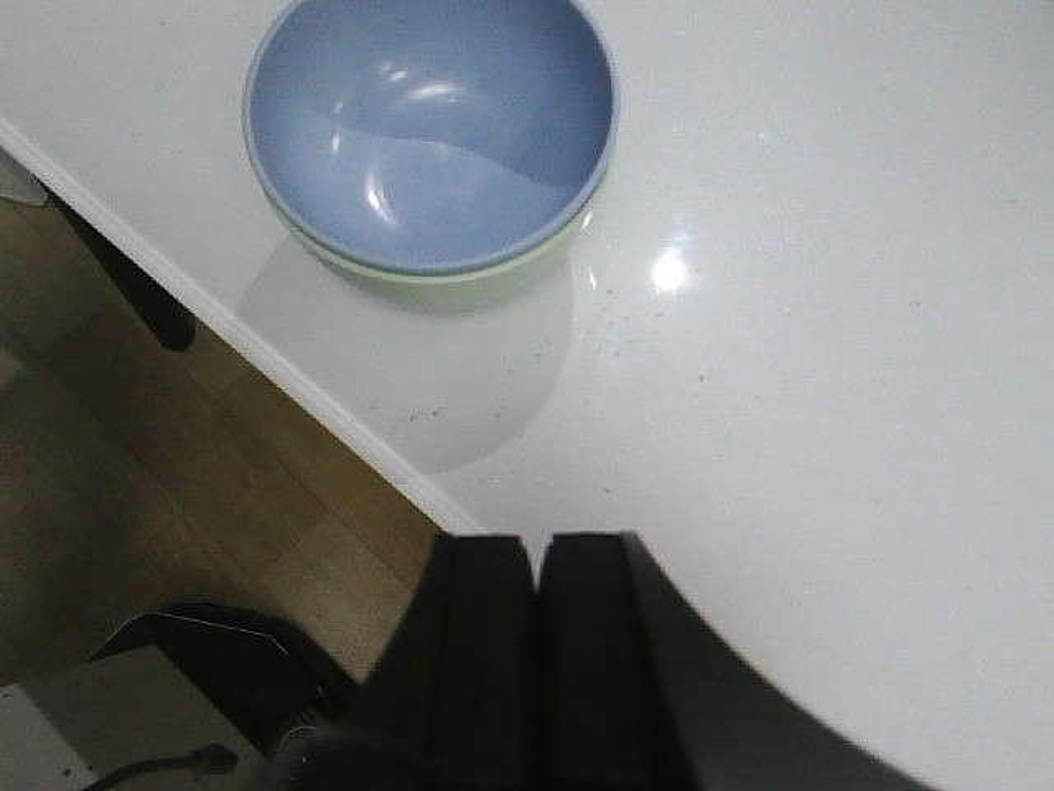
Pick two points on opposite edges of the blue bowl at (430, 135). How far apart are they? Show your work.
Real size: about 13.1 cm
Edge pixels: (246, 138), (611, 138)
Apparent size = 611 - 246 = 365 px
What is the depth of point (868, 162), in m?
0.378
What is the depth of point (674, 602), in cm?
9.4
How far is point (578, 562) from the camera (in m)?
0.104
